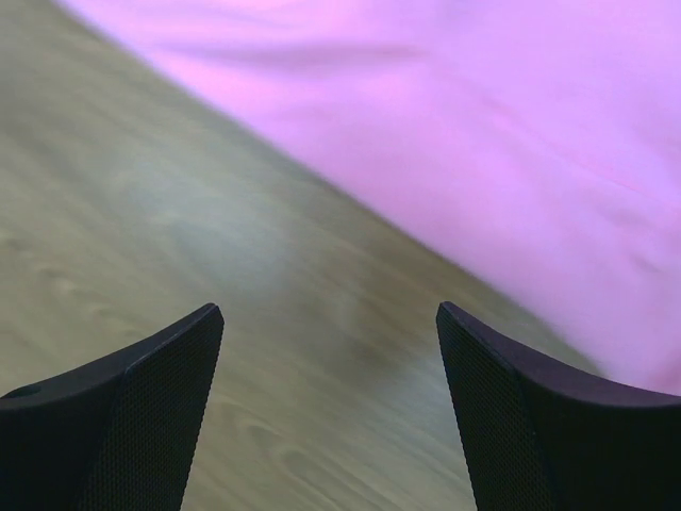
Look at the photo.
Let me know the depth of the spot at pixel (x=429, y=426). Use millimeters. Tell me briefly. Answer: The distance between the lens and the spot at pixel (x=429, y=426) is 205 millimeters.
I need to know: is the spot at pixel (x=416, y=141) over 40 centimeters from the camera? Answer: No
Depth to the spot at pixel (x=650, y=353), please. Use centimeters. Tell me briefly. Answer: Seen from the camera, the spot at pixel (x=650, y=353) lies at a depth of 18.1 centimeters.
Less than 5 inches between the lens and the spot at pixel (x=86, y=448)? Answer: Yes
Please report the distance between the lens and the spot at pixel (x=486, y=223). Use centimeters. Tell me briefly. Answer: Measured from the camera, the spot at pixel (x=486, y=223) is 18.6 centimeters away.
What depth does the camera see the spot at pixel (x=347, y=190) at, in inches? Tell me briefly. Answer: The distance from the camera to the spot at pixel (x=347, y=190) is 7.7 inches.
